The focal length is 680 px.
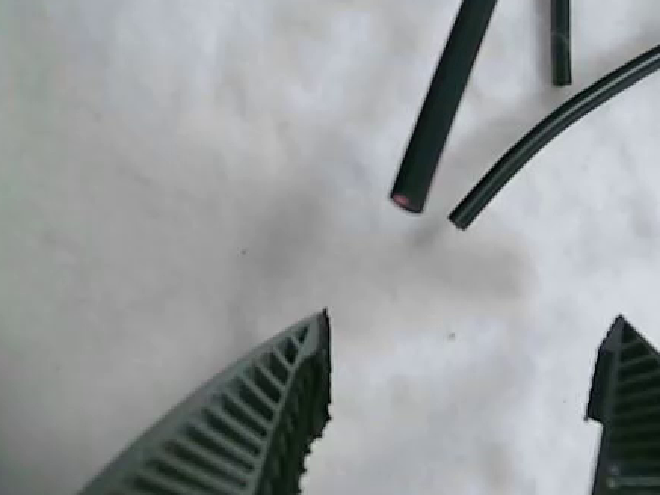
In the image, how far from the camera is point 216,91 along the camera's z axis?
14.5 centimetres

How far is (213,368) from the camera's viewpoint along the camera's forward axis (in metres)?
0.156

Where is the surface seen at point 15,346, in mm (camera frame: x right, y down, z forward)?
(-72, 23, 165)

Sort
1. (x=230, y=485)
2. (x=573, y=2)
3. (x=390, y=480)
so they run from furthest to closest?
1. (x=390, y=480)
2. (x=573, y=2)
3. (x=230, y=485)

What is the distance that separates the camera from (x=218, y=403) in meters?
0.098

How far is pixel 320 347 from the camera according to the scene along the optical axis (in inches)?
4.50

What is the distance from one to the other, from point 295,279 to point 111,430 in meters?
0.057

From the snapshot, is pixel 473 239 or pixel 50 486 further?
pixel 50 486

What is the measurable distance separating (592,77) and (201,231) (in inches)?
3.45

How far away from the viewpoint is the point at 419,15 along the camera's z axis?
0.134 meters

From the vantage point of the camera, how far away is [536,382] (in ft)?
0.470

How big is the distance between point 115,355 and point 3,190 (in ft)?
0.146

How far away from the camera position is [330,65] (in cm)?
13.9

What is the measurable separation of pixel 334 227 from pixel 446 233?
0.024 meters

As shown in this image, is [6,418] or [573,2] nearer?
[573,2]

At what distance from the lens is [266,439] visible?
9.4 cm

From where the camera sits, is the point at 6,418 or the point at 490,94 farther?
the point at 6,418

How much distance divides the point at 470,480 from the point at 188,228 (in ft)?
0.270

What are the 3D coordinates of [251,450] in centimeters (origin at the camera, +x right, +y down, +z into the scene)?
(-1.0, 2.7, 9.4)

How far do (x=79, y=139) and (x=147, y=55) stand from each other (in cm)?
2.4

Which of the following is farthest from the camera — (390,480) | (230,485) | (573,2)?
(390,480)

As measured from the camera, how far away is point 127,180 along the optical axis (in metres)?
0.152

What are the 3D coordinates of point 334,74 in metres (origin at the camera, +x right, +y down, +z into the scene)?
(0.001, -0.036, 0.140)
